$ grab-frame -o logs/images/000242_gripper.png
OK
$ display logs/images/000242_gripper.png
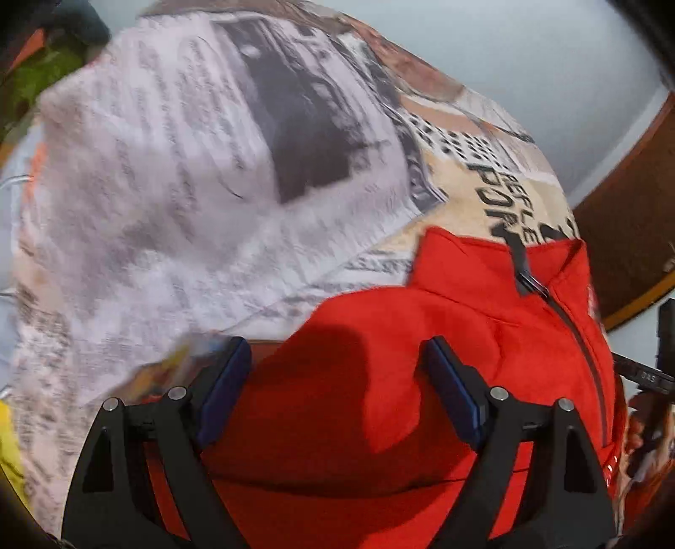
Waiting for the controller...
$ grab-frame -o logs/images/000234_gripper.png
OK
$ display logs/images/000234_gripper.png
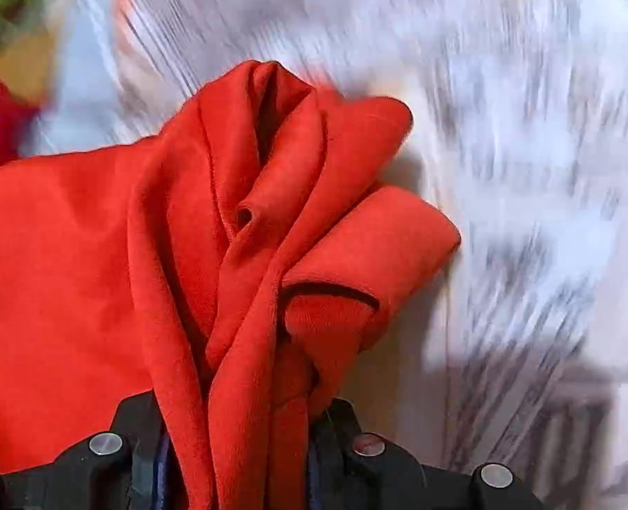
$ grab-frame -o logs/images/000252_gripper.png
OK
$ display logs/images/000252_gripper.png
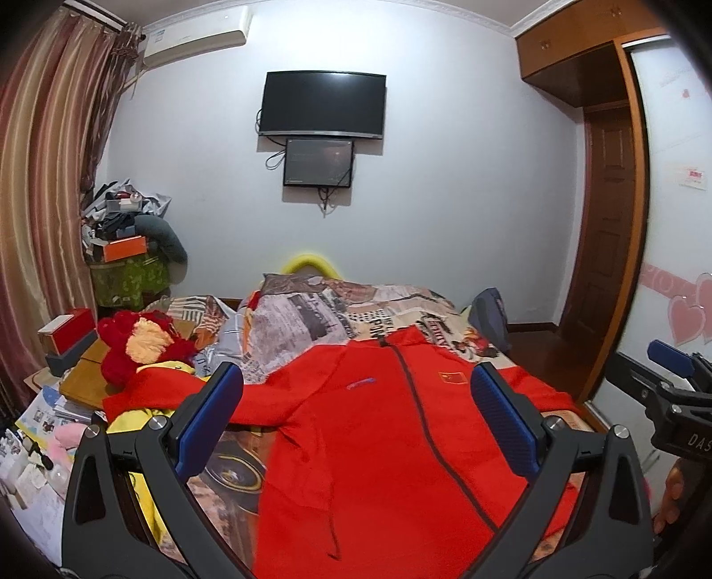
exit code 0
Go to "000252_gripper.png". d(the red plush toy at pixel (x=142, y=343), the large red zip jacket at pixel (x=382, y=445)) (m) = 0.594
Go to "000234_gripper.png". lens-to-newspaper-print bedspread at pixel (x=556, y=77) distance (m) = 0.125
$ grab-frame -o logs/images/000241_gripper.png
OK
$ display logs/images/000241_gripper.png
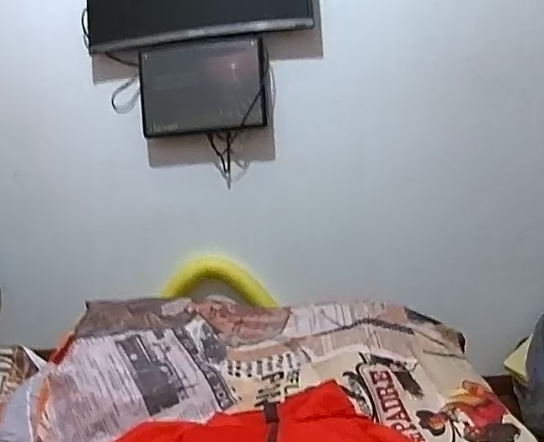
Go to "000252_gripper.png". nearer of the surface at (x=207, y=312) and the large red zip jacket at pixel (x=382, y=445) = large red zip jacket at pixel (x=382, y=445)
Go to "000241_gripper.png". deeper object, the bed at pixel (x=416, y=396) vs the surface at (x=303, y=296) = surface at (x=303, y=296)
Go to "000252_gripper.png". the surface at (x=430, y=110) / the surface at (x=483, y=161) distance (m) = 0.484
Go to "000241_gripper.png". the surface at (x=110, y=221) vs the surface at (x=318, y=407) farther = surface at (x=110, y=221)
